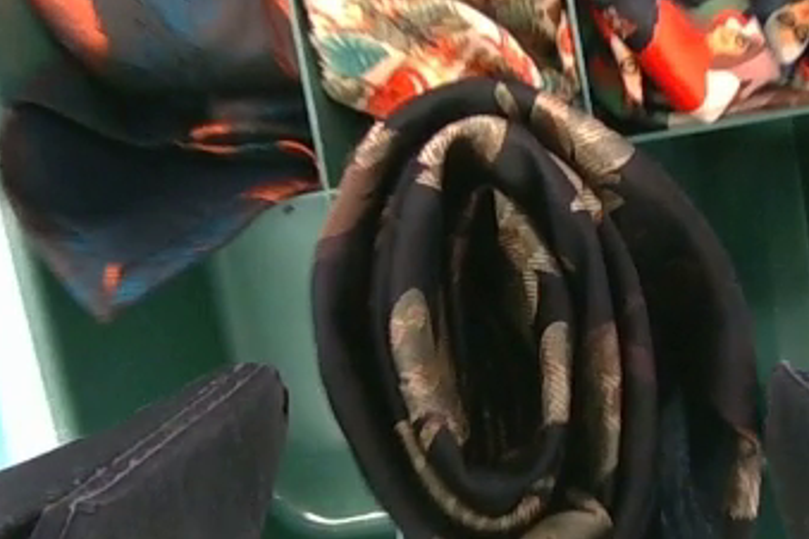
<question>If this photo were mirrored left to right, would the part of the fabric at (535, 347) end up on the right half?
(A) yes
(B) no</question>
<answer>B</answer>
<question>If one arm comes in from the left edge of the photo and another from the right, which arm is nearer to the fabric at (535, 347), right or left?
(A) right
(B) left</question>
<answer>A</answer>
